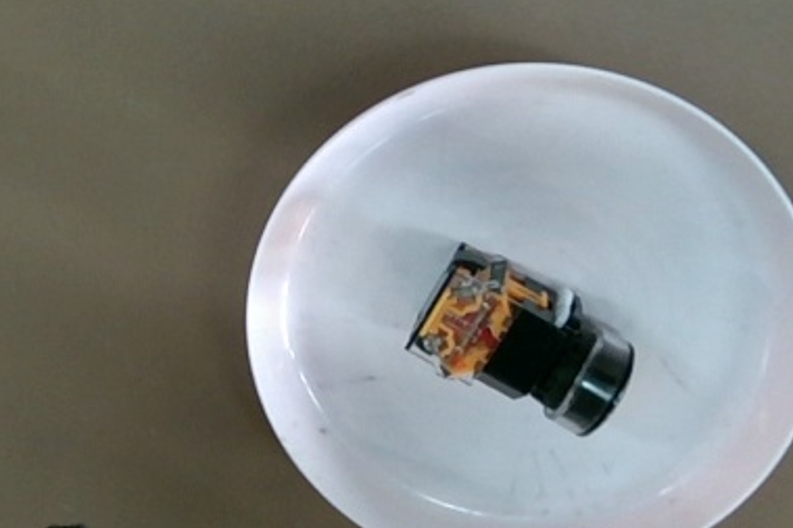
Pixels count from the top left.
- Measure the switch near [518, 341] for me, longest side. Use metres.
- 0.066 m
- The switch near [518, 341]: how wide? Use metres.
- 0.039 m
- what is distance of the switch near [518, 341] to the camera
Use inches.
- 9.9 in
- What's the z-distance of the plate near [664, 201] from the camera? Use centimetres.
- 25.6 cm
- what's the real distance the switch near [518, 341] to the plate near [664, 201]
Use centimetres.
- 6.5 cm
